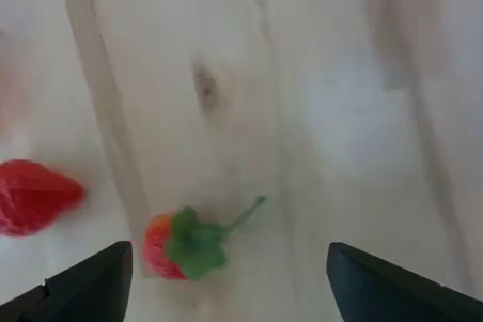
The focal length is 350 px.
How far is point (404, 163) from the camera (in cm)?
12.2
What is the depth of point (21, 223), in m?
0.133
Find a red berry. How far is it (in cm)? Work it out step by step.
Position in the image: (157, 233)
Edges: (153, 221), (167, 278)
Size in the image = √((167 − 153)² + (278 − 221)²) = 59 px
Actual size ≈ 2.2 cm
Depth = focal length × actual size / size in the image = 350 × 2.2 / 59 = 13.1 cm
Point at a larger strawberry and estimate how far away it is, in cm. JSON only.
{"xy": [15, 196], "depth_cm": 12.9}
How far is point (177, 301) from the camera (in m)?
0.146
